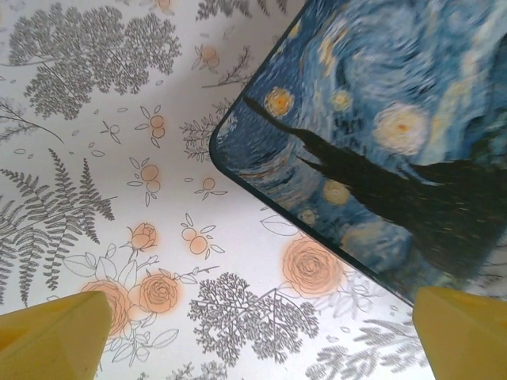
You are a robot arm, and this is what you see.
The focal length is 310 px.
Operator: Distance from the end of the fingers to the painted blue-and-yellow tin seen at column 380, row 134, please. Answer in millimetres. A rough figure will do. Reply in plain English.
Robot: Distance from the fingertips to the painted blue-and-yellow tin seen at column 380, row 134: 89 millimetres.
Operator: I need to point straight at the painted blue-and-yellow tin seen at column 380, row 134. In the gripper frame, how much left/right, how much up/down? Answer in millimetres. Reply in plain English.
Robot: It's 52 millimetres right and 35 millimetres up in the gripper's frame.
